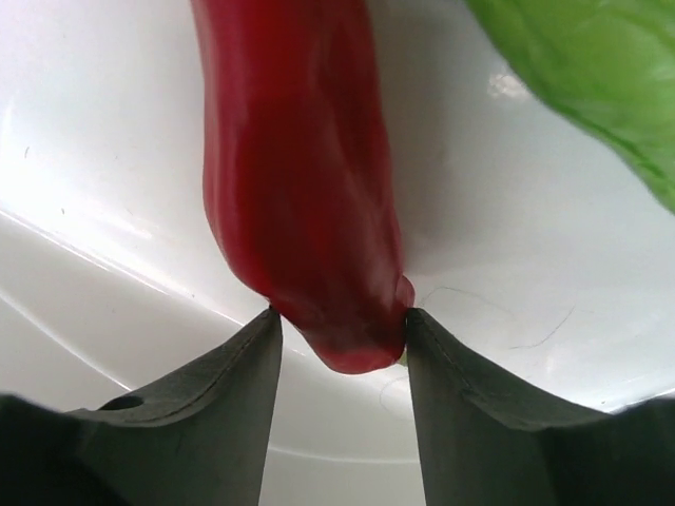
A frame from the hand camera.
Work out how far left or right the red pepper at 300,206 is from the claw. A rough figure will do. Probably 3mm left.
